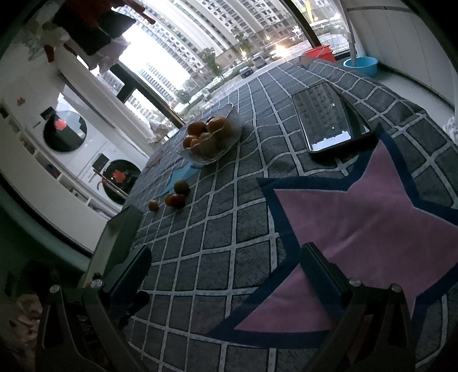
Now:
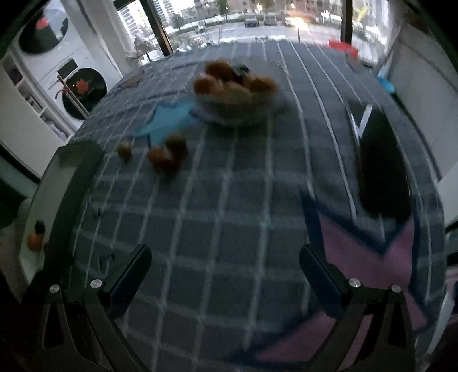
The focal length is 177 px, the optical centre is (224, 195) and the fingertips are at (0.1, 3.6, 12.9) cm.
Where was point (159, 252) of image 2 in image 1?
[173, 257]
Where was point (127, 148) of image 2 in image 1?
[154, 203]
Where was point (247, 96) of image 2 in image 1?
[209, 136]
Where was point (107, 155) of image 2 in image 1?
[144, 214]
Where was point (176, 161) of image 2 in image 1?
[182, 199]
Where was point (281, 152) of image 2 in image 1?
[245, 161]
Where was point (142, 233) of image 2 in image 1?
[164, 250]
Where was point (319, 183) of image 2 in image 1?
[272, 166]
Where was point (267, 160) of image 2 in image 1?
[235, 170]
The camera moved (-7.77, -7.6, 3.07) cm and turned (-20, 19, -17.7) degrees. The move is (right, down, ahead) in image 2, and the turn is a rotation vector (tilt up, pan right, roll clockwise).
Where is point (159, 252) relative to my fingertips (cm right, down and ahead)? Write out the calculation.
In image 1: (173, 257)
Lens distortion: small
With the camera's turn undone = (173, 257) rotated by (20, -19, 17.7) degrees = (95, 168)
Shift in y = 168 − 252 = -84 px
Pixels from centre = 168 − 195 = -27 px
Depth = (focal length × move down − pixels from centre × move ahead) / shift = (177 × (-7.6) − (-27) × 3.07) / (-84) = (-1345.2 − (-82.89)) / (-84) = -1262.31 / (-84) = 15.0 cm
Right of the camera ≈ -6.1 cm
Down from the camera ≈ 5.3 cm
From the fingertips = (right, down, depth) − fingertips = (-6.1, 5.3, 15.0) − (0.1, 3.6, 12.9) = (-6.2, 1.7, 2.1) cm
If I closed now, would that point be between the fingertips? no
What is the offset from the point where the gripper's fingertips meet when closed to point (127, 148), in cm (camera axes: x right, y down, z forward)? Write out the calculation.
In image 1: (154, 203)
Lens distortion: too large to triangulate
Depth ≈ 21.1 cm
Right of the camera ≈ -13.4 cm
Down from the camera ≈ -6.5 cm
From the fingertips = (right, down, depth) − fingertips = (-13.4, -6.5, 21.1) − (0.1, 3.6, 12.9) = (-13.5, -10.1, 8.2) cm
If I closed now, would that point be between the fingertips? no
